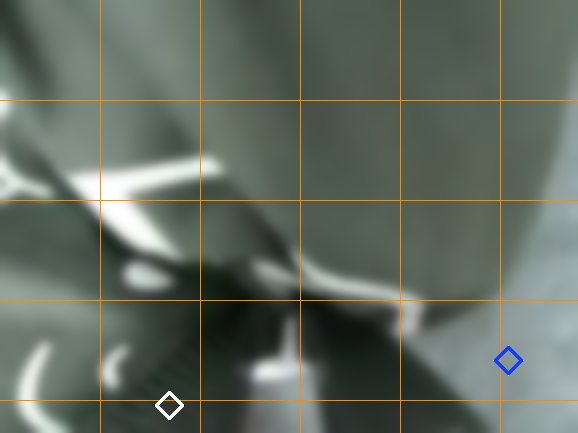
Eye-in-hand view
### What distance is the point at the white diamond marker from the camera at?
That's 3.5 inches.

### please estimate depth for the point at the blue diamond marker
Approximately 5.1 inches.

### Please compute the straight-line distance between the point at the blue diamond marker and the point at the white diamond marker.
Somewhere around 3.4 inches.

